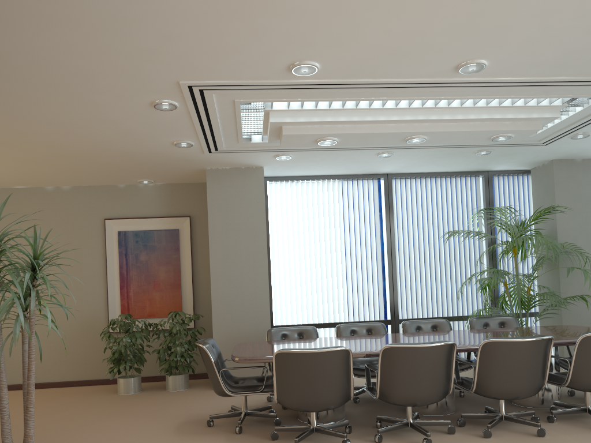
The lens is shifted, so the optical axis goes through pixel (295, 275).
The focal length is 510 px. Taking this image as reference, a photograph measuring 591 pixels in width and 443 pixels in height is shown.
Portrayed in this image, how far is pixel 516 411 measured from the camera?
5.12 m

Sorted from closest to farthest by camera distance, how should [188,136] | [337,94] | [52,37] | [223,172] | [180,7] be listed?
[180,7] → [52,37] → [337,94] → [188,136] → [223,172]

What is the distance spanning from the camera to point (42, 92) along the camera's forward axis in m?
4.16

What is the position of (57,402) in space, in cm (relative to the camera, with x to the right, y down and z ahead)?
(-308, 164, 659)

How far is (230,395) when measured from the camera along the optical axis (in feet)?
15.9

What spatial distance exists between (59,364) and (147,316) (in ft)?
4.86

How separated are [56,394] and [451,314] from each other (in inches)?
235

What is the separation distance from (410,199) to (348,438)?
461 centimetres

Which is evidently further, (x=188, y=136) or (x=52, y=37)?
(x=188, y=136)

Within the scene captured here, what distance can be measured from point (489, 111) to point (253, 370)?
4.32 metres

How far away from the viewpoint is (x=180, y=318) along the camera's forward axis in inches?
308

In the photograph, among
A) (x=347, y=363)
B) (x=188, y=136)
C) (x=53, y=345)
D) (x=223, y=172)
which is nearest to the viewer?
(x=347, y=363)

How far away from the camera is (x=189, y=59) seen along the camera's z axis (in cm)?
370

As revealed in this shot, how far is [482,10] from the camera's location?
10.5 feet

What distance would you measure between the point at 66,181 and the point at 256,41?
5.04 m

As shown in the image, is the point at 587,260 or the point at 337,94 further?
the point at 587,260

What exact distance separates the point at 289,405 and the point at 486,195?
5396mm

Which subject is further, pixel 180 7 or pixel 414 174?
pixel 414 174

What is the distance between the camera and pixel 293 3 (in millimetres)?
3025

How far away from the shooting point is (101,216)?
25.5 ft

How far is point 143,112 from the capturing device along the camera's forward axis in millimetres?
4745

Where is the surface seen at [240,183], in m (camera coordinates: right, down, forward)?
(-0.75, -1.28, 7.04)

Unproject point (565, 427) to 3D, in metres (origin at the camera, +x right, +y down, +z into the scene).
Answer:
(2.40, 1.35, 4.52)
